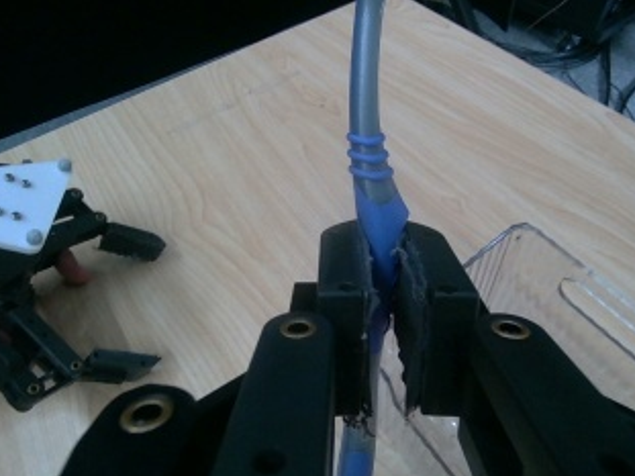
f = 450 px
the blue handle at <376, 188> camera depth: 94 millimeters
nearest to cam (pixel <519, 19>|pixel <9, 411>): Pixel <9, 411>
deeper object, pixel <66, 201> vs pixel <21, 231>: Pixel <66, 201>
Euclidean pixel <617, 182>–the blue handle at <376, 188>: 334 millimeters
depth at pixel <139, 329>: 305 millimeters
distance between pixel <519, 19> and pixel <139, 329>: 1611 millimeters
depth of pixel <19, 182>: 219 millimeters
